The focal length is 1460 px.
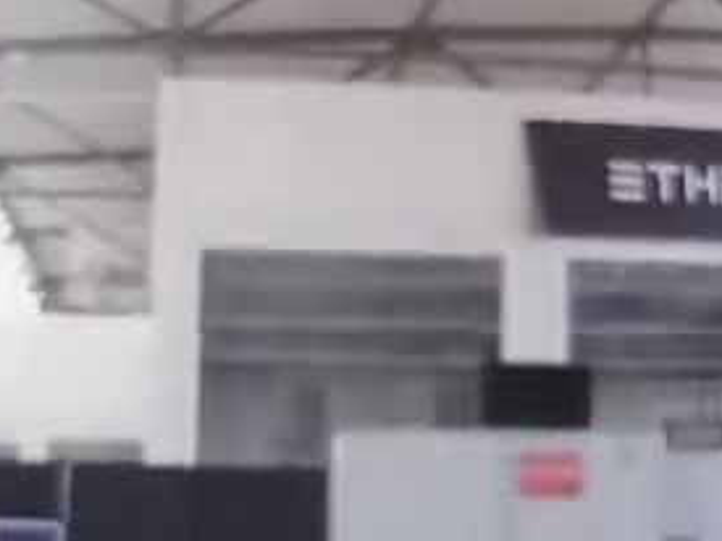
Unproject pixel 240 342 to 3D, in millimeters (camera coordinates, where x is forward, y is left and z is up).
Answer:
(6612, 550, -329)

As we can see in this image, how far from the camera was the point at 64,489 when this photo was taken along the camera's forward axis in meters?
6.497

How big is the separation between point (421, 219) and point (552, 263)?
0.639m

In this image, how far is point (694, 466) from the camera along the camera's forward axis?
6.422 meters

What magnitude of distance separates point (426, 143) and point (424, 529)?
5.666 feet

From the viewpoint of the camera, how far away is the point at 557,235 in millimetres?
6388

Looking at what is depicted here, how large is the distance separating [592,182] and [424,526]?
1716 mm

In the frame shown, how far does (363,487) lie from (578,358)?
1137 millimetres

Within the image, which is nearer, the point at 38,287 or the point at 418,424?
the point at 418,424

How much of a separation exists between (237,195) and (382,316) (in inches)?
33.69

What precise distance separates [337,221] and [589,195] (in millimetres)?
1132

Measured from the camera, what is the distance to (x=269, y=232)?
6.391 metres

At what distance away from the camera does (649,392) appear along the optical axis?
6480mm

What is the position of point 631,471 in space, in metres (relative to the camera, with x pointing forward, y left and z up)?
(6.462, -1.237, -0.907)

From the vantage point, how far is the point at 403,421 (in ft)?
21.417

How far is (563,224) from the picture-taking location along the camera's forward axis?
20.981 ft

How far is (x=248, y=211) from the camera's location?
6414 millimetres

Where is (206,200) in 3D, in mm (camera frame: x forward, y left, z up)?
(6437, 687, 310)

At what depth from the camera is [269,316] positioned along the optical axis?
6.611 meters
